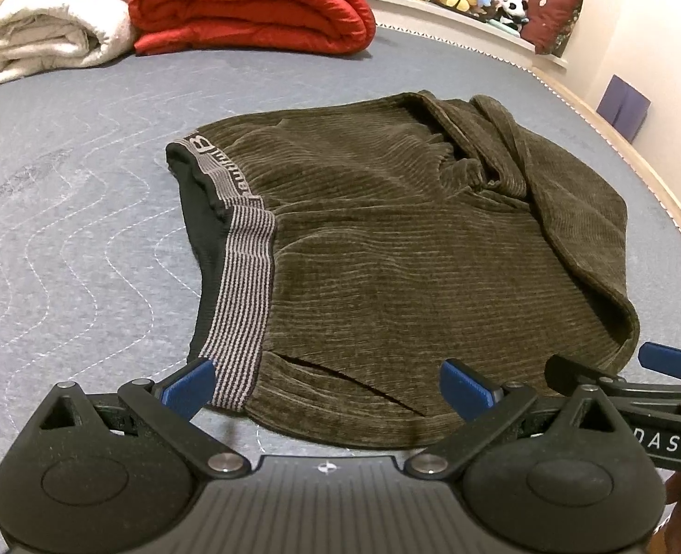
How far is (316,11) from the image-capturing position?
22.55 inches

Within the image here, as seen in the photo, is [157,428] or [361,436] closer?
[157,428]

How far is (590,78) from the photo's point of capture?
1.070 metres

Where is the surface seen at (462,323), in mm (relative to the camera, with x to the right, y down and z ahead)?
(96, 36, 259)

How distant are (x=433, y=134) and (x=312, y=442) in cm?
42.0

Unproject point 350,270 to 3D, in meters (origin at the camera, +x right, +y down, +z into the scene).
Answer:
(0.008, -0.005, 0.264)

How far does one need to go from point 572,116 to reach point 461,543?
4.030ft

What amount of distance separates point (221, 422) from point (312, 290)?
0.366 feet

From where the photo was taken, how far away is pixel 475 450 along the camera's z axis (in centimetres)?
6.4

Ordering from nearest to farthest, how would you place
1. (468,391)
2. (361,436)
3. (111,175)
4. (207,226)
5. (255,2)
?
(468,391), (361,436), (207,226), (111,175), (255,2)

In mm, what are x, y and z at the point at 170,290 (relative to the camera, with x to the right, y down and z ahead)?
(-128, 10, 240)

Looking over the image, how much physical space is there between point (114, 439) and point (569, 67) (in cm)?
176.1

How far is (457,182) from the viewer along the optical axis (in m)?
0.359

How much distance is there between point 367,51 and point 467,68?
32.6 cm

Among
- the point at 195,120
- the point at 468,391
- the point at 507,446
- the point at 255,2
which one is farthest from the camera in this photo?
the point at 255,2

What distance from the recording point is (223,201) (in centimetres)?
27.6

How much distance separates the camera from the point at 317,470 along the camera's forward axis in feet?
0.192

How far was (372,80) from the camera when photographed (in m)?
0.603

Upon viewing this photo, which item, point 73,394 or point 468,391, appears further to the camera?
point 468,391

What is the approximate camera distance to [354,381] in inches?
8.21

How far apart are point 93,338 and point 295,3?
0.713 metres

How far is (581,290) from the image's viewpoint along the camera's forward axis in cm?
31.4
